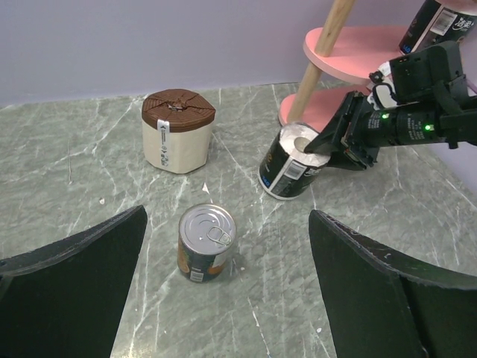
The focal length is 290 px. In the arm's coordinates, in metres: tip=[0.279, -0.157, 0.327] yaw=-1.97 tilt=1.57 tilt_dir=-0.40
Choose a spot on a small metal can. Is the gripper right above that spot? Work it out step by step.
Small metal can: at (206, 225)
Where the gripper would land: (187, 341)
Error right in the image ≈ 0.003 m
Error up in the image ≈ 0.113 m
Image right, in the arm's axes = (cos(yaw), sin(yaw)) = (cos(-1.97), sin(-1.97)) = (-0.389, -0.921)
Image up, in the arm's axes = (-sin(yaw), cos(yaw)) = (0.921, -0.389)
Move = error right × image right + error up × image up = 0.003 × (-0.389, -0.921) + 0.113 × (0.921, -0.389) = (0.103, -0.047) m
Goal = tip + move = (0.279, -0.157) + (0.103, -0.047) = (0.382, -0.204) m
Length of the move = √(0.103² + (-0.047)²) = 0.113 m
Lined up (within 0.02 m)? 0.113 ≥ 0.02, so no
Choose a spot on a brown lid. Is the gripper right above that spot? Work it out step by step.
Brown lid: at (184, 108)
Where the gripper would land: (187, 341)
Error right in the image ≈ -0.052 m
Error up in the image ≈ 0.323 m
Image right, in the arm's axes = (cos(yaw), sin(yaw)) = (cos(-1.97), sin(-1.97)) = (-0.389, -0.921)
Image up, in the arm's axes = (-sin(yaw), cos(yaw)) = (0.921, -0.389)
Move = error right × image right + error up × image up = -0.052 × (-0.389, -0.921) + 0.323 × (0.921, -0.389) = (0.318, -0.078) m
Goal = tip + move = (0.279, -0.157) + (0.318, -0.078) = (0.597, -0.235) m
Length of the move = √(0.318² + (-0.078)²) = 0.327 m
Lined up (within 0.02 m)? 0.327 ≥ 0.02, so no
